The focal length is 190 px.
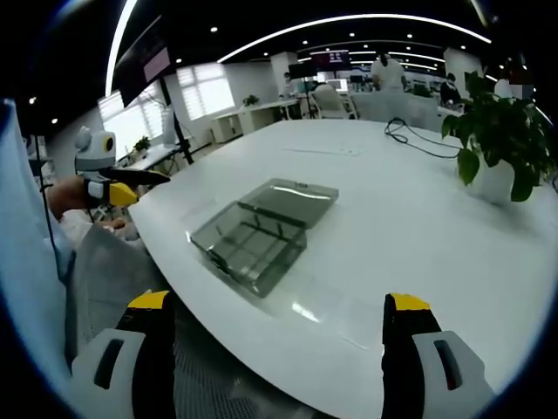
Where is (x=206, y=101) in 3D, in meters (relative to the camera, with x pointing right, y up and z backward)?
(-1.997, 3.033, -4.046)

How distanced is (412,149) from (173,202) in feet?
2.749

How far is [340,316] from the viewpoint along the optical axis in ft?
0.603

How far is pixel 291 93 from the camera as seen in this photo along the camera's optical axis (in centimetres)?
342.6

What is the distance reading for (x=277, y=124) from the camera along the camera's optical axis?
3.914ft

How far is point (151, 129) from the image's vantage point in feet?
10.887

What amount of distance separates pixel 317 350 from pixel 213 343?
0.134 m

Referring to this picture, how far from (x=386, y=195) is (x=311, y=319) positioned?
292mm

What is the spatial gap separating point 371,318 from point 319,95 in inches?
87.72

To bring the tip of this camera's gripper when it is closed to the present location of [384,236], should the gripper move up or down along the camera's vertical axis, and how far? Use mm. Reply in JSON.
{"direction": "up", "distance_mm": 26}

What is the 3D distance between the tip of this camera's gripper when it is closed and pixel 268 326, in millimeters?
100

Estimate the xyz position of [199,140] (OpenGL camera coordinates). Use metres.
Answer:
(-2.134, 1.925, -4.285)

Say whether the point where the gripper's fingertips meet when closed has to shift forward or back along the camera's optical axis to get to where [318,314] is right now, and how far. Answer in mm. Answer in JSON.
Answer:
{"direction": "forward", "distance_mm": 67}

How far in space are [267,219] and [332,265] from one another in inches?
5.27

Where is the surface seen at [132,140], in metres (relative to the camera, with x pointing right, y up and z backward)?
(-3.451, 1.710, -3.058)

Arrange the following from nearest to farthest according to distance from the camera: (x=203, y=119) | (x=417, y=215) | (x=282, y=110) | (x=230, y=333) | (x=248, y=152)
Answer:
(x=230, y=333), (x=417, y=215), (x=248, y=152), (x=282, y=110), (x=203, y=119)

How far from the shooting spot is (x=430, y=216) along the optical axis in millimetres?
264

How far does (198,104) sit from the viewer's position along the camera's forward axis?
3924 mm

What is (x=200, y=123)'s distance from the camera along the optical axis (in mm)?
4163

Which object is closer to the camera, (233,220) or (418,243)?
(418,243)

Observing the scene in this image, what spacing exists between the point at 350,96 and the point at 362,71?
13.955 ft

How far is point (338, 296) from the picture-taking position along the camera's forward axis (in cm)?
20.5

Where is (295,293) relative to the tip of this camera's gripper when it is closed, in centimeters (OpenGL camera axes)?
(1.5, -4.2, -9.8)

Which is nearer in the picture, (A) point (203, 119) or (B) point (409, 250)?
(B) point (409, 250)

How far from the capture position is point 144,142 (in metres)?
2.401

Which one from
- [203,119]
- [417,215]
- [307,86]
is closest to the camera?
[417,215]

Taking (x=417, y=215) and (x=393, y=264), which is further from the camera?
(x=417, y=215)
